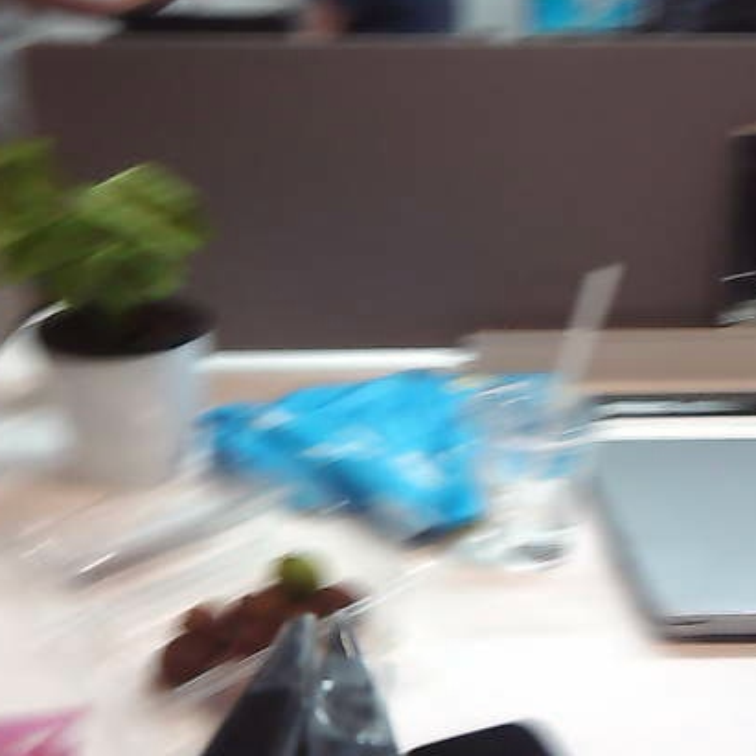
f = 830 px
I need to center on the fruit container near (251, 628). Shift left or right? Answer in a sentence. To bring the tool in line with the fruit container near (251, 628), nudge it left.
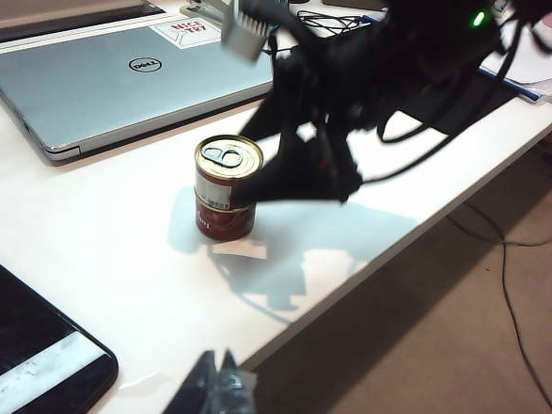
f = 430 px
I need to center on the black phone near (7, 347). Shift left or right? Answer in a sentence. To bring the tool in line with the black phone near (7, 347), nudge it left.
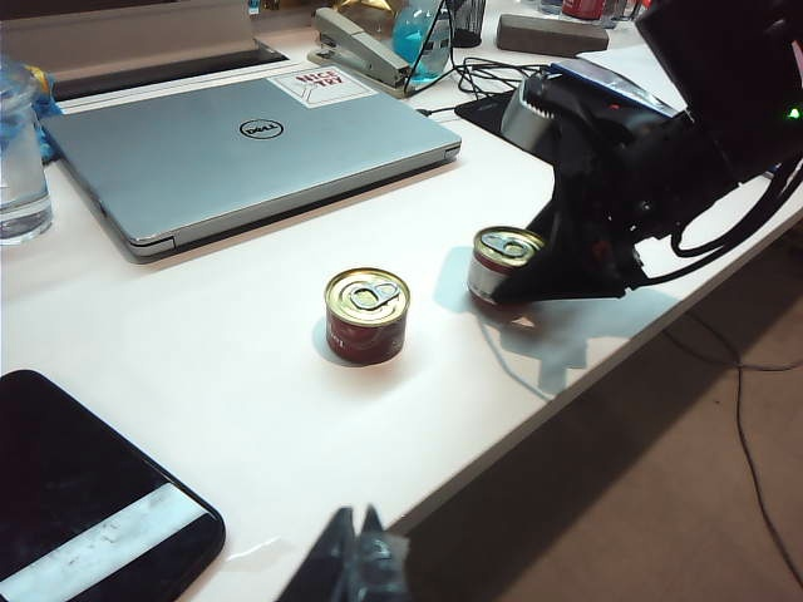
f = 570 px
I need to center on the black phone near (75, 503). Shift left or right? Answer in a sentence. To bring the tool in line with the black phone near (75, 503), nudge it left.
